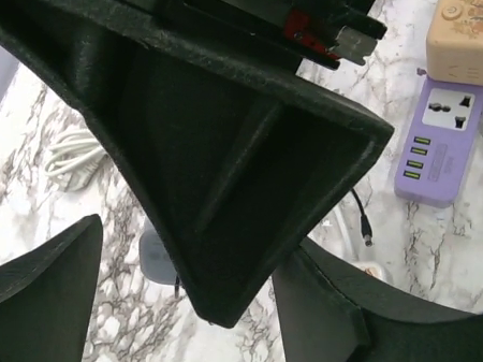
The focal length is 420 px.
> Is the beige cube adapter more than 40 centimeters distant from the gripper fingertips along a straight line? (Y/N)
N
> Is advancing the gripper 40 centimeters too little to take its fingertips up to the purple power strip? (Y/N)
N
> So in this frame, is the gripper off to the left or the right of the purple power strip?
left
